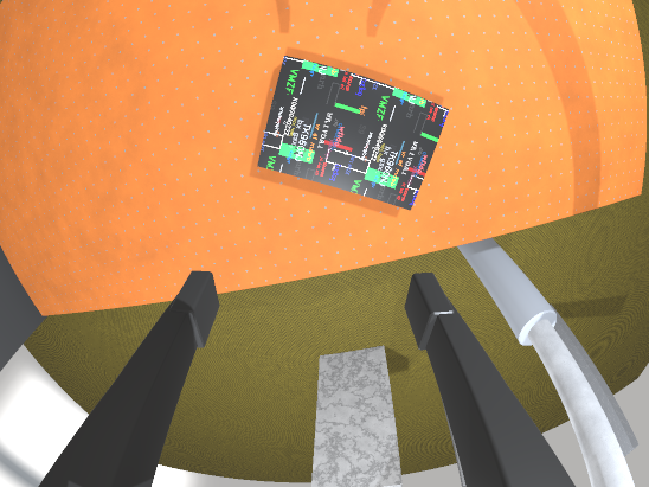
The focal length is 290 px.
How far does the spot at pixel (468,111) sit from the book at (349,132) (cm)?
14.7 centimeters
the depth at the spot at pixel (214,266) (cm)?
39.5 centimeters
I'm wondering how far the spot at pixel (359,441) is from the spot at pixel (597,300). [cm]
213.7 centimeters
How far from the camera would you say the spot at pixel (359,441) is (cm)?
121.6 centimeters
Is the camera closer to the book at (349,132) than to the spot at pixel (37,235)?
Yes
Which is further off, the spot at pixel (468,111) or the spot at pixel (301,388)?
The spot at pixel (301,388)
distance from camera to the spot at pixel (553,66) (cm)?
24.7 centimeters
